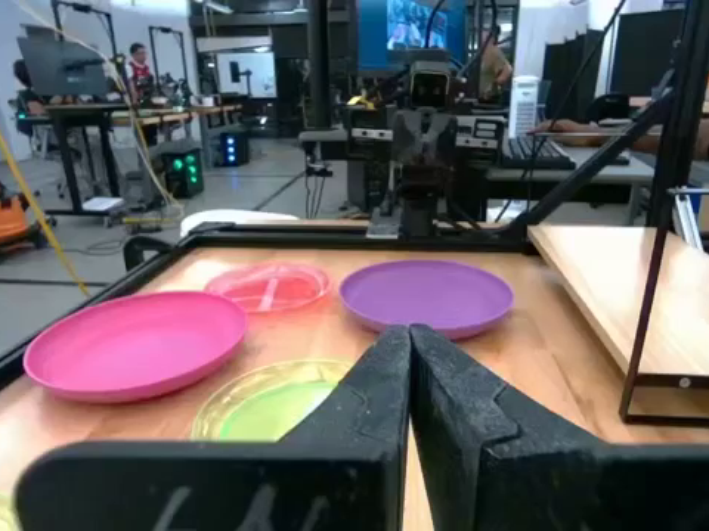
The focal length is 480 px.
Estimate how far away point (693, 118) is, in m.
0.65
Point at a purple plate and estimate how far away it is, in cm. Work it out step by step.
Position in the image: (445, 295)
Edges: (340, 288), (512, 306)
Size in the image = √((512 − 340)² + (306 − 288)²) = 173 px
True size ≈ 19.5 cm
Distance from the camera = focal length × true size / size in the image = 480 × 19.5 / 173 = 54.1 cm
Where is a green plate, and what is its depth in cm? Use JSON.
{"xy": [262, 404], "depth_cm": 38.9}
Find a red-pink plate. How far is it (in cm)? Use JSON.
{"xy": [144, 344], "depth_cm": 47.7}
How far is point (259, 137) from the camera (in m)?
5.35
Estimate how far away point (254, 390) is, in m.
0.41
